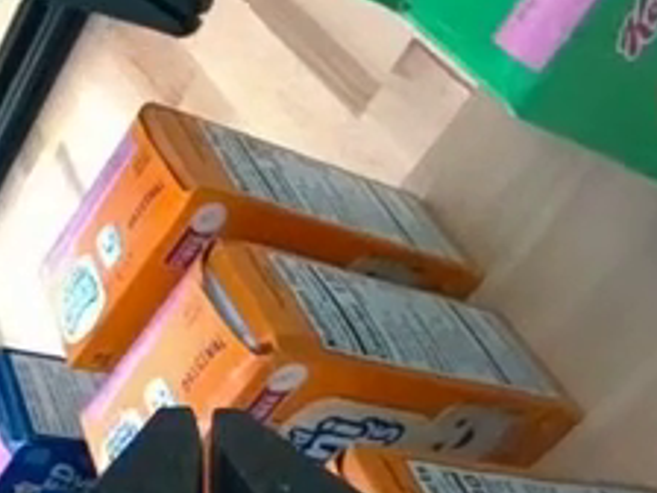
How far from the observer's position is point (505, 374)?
280 mm

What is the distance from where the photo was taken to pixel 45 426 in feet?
0.961

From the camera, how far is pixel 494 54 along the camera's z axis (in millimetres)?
187

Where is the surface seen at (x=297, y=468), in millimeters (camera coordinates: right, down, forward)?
(-3, 20, 88)

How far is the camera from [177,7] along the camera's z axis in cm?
21.9

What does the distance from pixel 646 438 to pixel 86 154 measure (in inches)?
17.25

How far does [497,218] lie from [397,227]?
0.120ft

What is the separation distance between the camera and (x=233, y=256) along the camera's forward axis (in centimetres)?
23.4

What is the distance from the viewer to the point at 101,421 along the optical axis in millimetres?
247

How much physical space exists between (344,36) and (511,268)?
0.190m

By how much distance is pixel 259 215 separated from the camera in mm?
263

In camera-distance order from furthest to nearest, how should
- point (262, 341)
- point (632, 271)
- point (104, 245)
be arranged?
point (632, 271) → point (104, 245) → point (262, 341)

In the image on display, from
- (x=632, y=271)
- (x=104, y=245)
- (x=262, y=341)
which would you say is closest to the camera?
(x=262, y=341)

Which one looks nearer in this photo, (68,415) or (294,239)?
(294,239)

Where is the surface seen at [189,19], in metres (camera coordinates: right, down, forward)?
(-0.033, -0.053, 0.222)

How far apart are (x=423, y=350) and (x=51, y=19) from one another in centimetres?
49.7

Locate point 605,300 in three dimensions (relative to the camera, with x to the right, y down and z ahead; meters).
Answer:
(0.077, 0.016, 0.298)

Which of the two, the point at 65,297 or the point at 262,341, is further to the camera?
the point at 65,297

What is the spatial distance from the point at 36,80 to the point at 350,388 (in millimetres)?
517

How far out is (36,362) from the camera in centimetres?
31.5

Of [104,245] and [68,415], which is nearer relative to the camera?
[104,245]

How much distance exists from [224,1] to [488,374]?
0.340m

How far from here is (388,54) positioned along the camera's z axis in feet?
1.466
